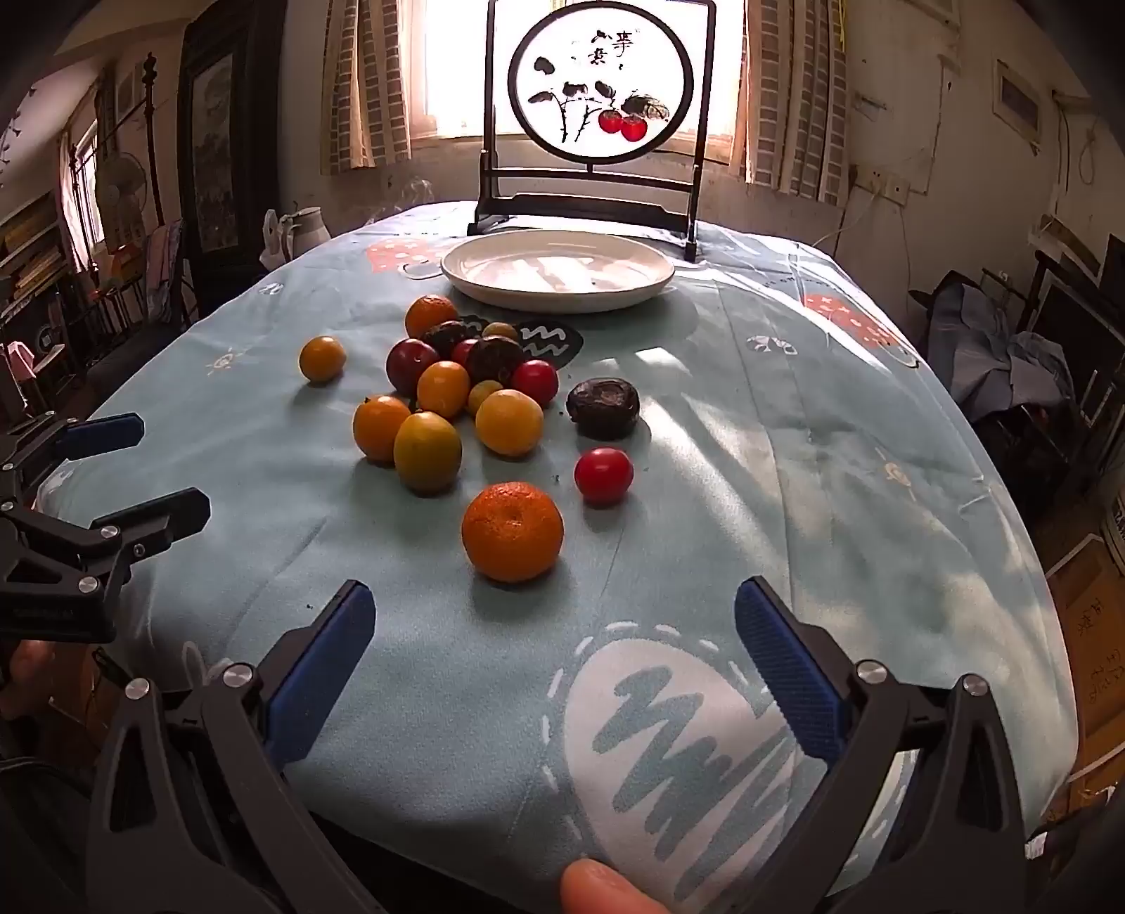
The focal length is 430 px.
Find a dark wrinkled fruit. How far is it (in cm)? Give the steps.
Position in the image: (603, 408)
Edge pixels: (567, 409), (639, 409)
Size in the image = 639 - 567 = 72 px
True size ≈ 4.5 cm
Depth = focal length * true size / size in the image = 430 * 4.5 / 72 = 26.9 cm
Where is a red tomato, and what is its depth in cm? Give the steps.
Position in the image: (603, 471)
Edge pixels: (574, 477), (633, 477)
Size in the image = 633 - 574 = 59 px
True size ≈ 3.0 cm
Depth = focal length * true size / size in the image = 430 * 3.0 / 59 = 21.9 cm
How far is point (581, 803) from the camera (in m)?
0.107
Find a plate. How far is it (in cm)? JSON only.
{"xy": [541, 271], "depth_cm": 47.6}
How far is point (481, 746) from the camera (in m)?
0.123
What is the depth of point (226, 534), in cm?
18.8
